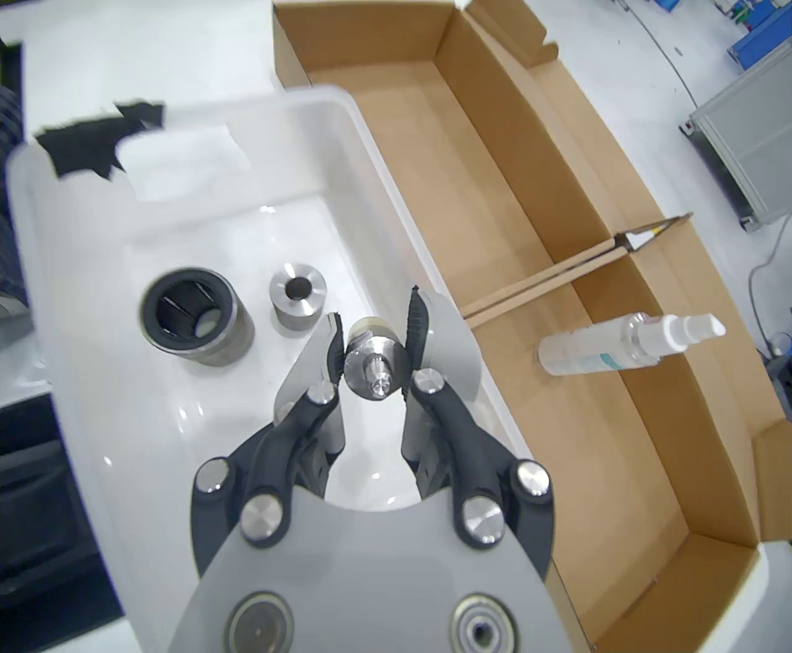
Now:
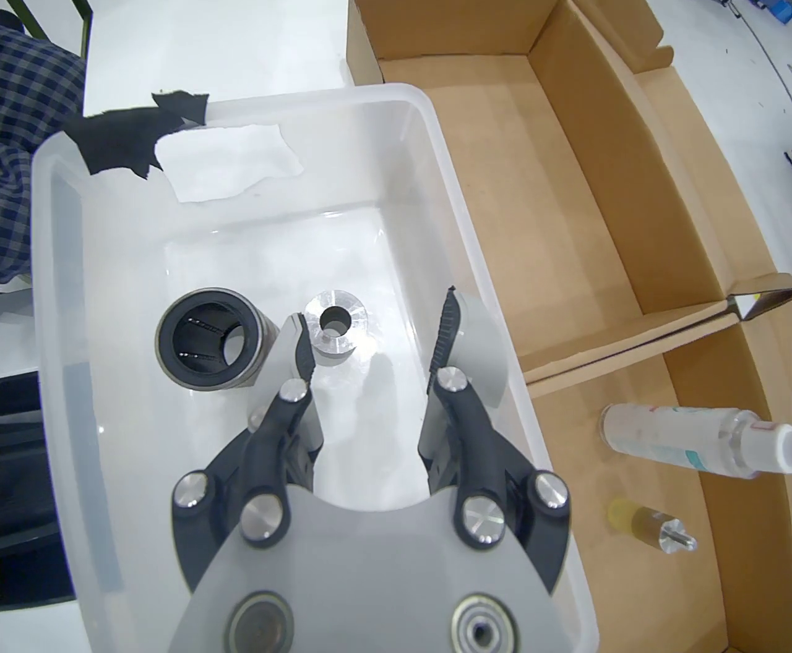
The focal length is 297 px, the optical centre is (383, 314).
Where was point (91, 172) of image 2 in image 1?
[59, 177]
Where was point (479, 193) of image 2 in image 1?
[408, 179]
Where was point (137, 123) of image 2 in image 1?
[104, 130]
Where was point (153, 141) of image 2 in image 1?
[118, 146]
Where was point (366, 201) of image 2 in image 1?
[310, 191]
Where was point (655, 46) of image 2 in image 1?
[541, 43]
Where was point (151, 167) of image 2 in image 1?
[115, 169]
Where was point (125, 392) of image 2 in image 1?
[103, 389]
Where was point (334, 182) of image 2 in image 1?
[280, 175]
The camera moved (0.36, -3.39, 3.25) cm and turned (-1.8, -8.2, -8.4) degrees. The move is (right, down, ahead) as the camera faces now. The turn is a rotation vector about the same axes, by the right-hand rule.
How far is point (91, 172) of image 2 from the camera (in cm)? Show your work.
Same point in image 1: (59, 177)
Lens distortion: too large to triangulate
Depth ≈ 14.5 cm
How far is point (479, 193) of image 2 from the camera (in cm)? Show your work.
Same point in image 1: (408, 179)
Lens distortion: small
Corrected for the turn = (408, 179) rotated by (1.8, 8.2, 8.4) degrees = (473, 172)
Disparity in y = 172 - 193 = -21 px
Pixels from centre = 172 - 314 = -142 px
Depth = (focal length * move down - pixels from centre * move ahead) / disparity = (297 * (-3.39) - (-142) * 3.25) / (-21) = (-1006.83 - (-461.5)) / (-21) = -545.33 / (-21) = 26.0 cm
